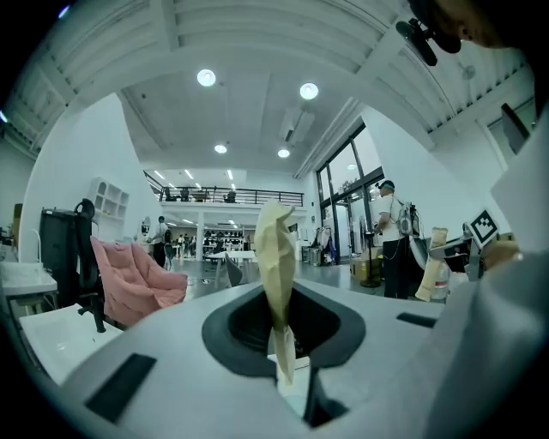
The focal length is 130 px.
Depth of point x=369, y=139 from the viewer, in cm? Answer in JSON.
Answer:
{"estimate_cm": 302.7}
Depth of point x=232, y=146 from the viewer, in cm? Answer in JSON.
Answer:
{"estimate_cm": 559.9}
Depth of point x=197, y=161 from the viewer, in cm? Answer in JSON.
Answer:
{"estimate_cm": 604.6}
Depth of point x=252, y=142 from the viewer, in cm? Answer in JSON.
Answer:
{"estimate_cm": 554.4}
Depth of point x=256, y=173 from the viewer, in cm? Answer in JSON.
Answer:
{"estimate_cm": 672.0}
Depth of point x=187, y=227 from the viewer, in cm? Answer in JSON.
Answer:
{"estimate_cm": 648.5}
